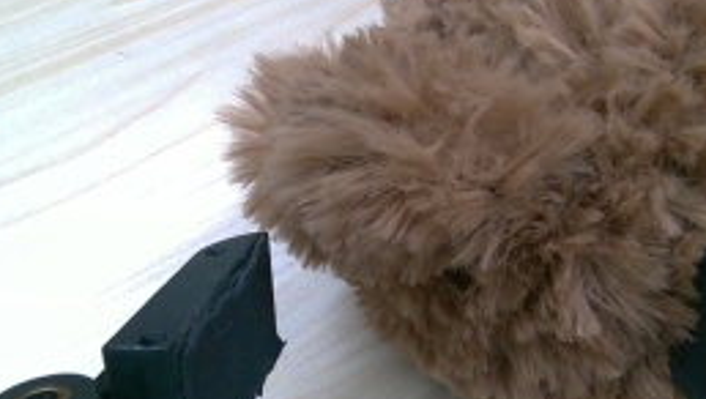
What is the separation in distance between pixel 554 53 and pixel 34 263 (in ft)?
0.524

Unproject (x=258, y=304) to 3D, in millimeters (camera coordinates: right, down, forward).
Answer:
(-15, 17, 95)

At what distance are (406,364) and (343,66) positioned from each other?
97mm

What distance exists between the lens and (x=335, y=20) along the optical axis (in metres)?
0.244

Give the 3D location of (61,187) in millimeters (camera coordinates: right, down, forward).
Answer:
(-91, -3, 198)

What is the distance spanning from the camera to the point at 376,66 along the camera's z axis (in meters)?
0.102

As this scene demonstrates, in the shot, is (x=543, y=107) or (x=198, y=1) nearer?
(x=543, y=107)

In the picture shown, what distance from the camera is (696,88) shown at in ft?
0.282

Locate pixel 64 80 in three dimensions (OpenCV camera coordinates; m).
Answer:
(-0.099, -0.041, 0.221)

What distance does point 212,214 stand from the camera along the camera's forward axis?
19.5 cm

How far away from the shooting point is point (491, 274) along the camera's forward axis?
90 millimetres

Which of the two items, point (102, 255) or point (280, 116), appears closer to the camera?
point (280, 116)

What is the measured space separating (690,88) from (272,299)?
74mm

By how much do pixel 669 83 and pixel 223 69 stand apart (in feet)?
0.565

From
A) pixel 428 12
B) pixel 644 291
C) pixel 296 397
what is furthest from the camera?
pixel 296 397

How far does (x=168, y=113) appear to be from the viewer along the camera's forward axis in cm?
21.5

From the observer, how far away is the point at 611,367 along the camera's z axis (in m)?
0.089

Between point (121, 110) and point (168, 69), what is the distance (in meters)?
0.023

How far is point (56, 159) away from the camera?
7.99 inches

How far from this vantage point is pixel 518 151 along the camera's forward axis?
0.287 ft

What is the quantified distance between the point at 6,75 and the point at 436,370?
18.6 centimetres

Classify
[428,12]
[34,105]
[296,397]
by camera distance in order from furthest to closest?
[34,105], [296,397], [428,12]

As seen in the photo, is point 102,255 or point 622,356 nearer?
point 622,356
